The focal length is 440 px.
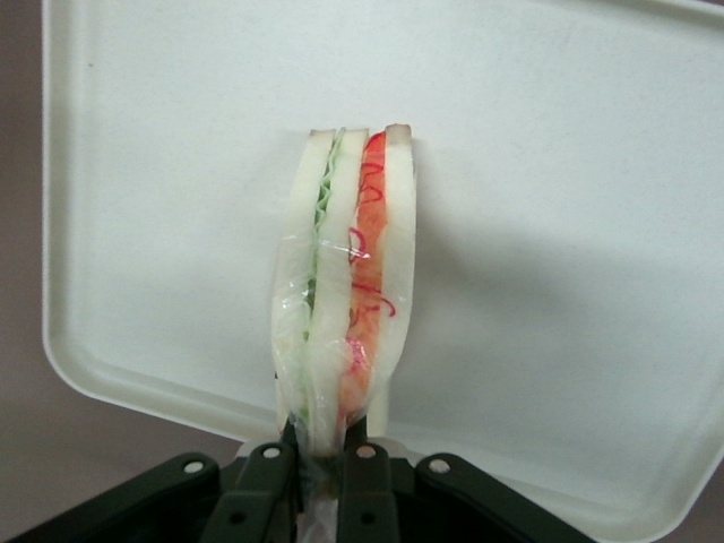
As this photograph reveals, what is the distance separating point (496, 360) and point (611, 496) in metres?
0.11

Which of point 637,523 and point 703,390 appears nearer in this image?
point 703,390

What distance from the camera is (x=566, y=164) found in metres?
0.20

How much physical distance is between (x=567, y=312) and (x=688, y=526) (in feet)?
0.50

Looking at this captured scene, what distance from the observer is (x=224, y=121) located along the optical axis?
215mm

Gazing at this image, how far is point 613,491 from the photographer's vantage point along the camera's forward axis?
0.25 m

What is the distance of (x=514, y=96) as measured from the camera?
195mm

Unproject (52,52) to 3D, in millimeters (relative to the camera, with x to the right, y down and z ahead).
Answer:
(-153, -110, 214)

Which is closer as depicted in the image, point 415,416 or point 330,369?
point 330,369

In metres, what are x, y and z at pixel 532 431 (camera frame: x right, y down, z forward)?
(0.094, 0.086, 0.244)

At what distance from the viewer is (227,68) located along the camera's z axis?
0.681 feet

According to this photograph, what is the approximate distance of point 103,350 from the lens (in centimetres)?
26.6

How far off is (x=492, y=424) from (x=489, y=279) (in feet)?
0.28

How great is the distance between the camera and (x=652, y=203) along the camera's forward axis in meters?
0.20

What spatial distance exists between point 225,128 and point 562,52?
15.8cm

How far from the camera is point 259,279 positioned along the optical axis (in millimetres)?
238

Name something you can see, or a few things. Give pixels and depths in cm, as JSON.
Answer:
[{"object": "tray", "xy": [567, 171], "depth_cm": 20.1}, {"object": "sandwich", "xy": [345, 283], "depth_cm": 14.8}]

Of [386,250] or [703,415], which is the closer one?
[386,250]
